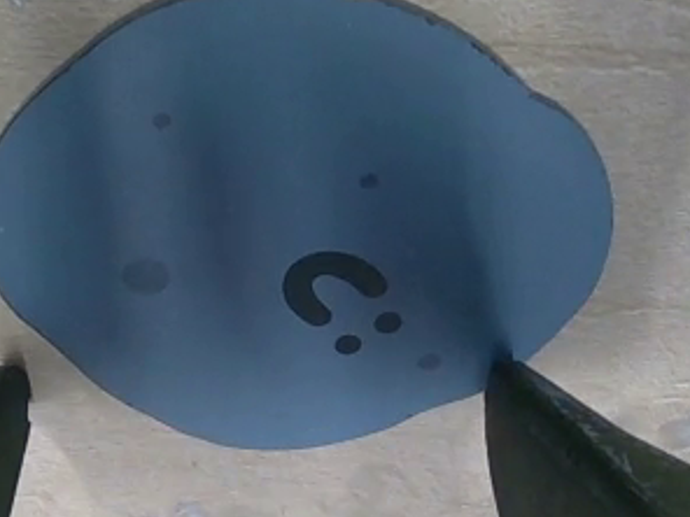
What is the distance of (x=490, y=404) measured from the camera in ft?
0.483

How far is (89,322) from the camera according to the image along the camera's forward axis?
5.50 inches

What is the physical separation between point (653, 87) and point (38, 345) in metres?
0.100

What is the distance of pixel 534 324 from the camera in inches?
5.74

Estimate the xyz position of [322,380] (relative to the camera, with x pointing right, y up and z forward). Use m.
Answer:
(-0.004, -0.020, 0.150)

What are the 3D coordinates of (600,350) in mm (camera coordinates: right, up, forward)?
(42, -15, 153)

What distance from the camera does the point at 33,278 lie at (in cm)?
13.4

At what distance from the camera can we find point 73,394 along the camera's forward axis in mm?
151

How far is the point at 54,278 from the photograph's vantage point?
134 mm

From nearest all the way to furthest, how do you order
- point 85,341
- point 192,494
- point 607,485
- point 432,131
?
point 607,485, point 432,131, point 85,341, point 192,494

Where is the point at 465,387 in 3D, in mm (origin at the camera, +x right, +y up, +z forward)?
(20, -22, 154)

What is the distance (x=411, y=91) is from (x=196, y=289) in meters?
0.044

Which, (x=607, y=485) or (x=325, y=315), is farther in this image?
(x=325, y=315)

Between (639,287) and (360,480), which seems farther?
(360,480)

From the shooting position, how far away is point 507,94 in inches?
4.71

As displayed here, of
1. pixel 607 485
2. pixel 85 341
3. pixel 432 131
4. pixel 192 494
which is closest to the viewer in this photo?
pixel 607 485

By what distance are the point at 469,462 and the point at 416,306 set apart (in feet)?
0.141

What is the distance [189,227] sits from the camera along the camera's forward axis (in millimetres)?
129

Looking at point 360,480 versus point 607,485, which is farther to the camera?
point 360,480

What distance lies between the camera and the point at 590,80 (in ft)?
0.398

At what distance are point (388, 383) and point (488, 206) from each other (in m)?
0.038
